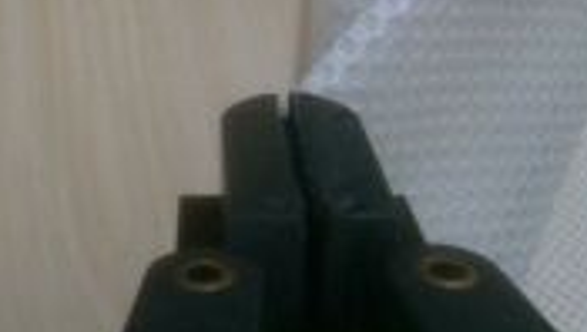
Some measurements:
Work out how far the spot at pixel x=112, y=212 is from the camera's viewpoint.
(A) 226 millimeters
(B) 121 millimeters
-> A
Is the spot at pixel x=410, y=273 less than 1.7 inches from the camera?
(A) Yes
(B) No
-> B
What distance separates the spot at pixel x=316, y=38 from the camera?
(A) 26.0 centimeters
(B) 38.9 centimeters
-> A
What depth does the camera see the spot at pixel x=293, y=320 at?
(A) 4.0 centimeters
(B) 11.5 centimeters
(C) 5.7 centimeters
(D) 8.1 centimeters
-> D
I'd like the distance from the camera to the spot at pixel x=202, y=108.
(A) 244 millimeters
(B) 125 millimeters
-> A
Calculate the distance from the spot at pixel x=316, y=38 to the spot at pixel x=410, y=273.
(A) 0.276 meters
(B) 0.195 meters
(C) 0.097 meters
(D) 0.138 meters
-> B
